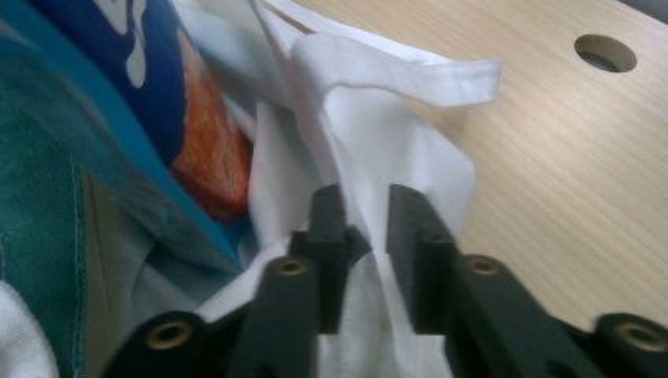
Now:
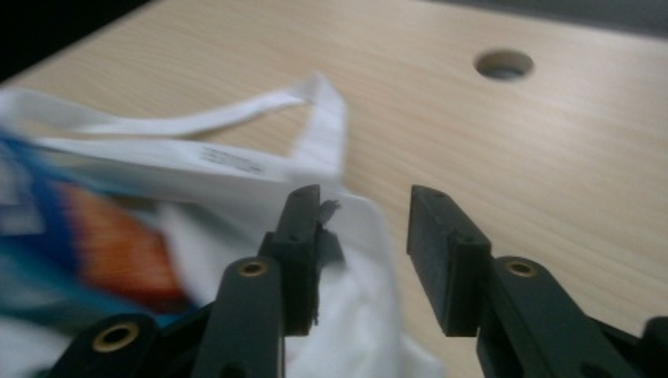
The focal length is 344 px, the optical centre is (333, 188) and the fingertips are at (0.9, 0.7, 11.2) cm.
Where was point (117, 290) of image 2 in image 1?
[195, 186]
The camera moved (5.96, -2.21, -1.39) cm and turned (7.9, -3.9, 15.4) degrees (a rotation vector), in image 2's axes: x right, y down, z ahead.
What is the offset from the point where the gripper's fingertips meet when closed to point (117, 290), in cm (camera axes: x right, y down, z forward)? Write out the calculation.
Match in image 1: (195, 186)
Lens distortion: small
Corrected for the turn = (195, 186) rotated by (-7.9, 3.9, -15.4) degrees = (230, 266)
Parallax in x = 230 − 117 = 113 px
Pixels from centre = 230 − 333 = -103 px
Depth = (focal length × move right − pixels from centre × move ahead) ÷ parallax = (344 × 5.96 − (-103) × (-1.39)) ÷ 113 = (2050.24 − 143.17) ÷ 113 = 1907.07 ÷ 113 = 16.9 cm
Right of the camera = (x − centre x) × depth ÷ focal length = (117 − 333) × 16.9 ÷ 344 = -10.6 cm
Down from the camera = (y − centre y) × depth ÷ focal length = (290 − 188) × 16.9 ÷ 344 = 5.0 cm
From the fingertips = (right, down, depth) − fingertips = (-10.6, 5.0, 16.9) − (0.9, 0.7, 11.2) = (-11.5, 4.3, 5.7) cm
Would closing now pinch that exact spot? no
